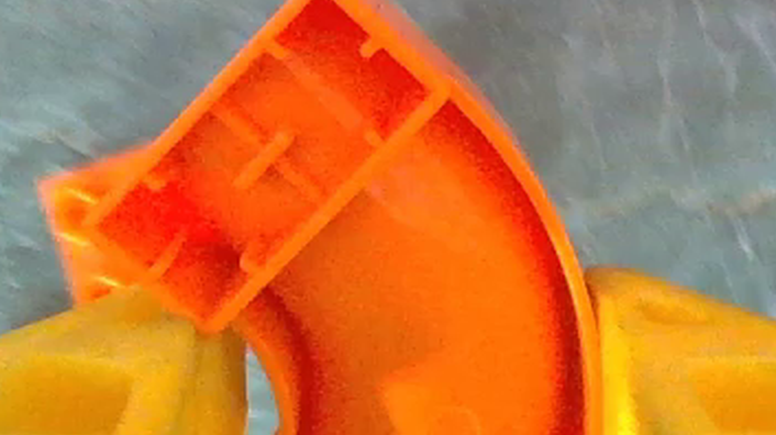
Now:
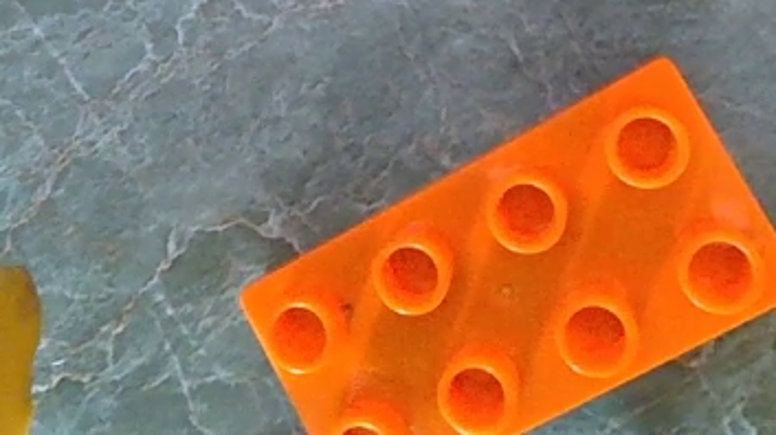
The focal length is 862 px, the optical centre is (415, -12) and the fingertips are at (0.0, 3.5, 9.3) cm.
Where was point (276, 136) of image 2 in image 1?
[96, 81]
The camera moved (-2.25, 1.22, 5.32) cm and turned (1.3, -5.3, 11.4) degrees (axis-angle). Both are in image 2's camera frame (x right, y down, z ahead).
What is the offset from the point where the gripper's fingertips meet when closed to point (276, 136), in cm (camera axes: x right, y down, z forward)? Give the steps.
Match in image 1: (96, 81)
Lens distortion: small
With the camera's turn undone = (96, 81) rotated by (-1.3, 5.3, -11.4) degrees = (208, 150)
Disparity in x = 208 − 276 = -68 px
Pixels from centre = 208 − 415 = -207 px
Depth = (focal length × move right − pixels from centre × move ahead) ÷ disparity = (862 × (-2.25) − (-207) × 5.32) ÷ (-68) = (-1939.5 − (-1101.24)) ÷ (-68) = -838.26 ÷ (-68) = 12.3 cm
Right of the camera = (x − centre x) × depth ÷ focal length = (276 − 415) × 12.3 ÷ 862 = -2.0 cm
Down from the camera = (y − centre y) × depth ÷ focal length = (136 − (-12)) × 12.3 ÷ 862 = 2.1 cm
From the fingertips = (right, down, depth) − fingertips = (-2.0, 2.1, 12.3) − (0.0, 3.5, 9.3) = (-2.0, -1.4, 3.0) cm
Between the fingers? no
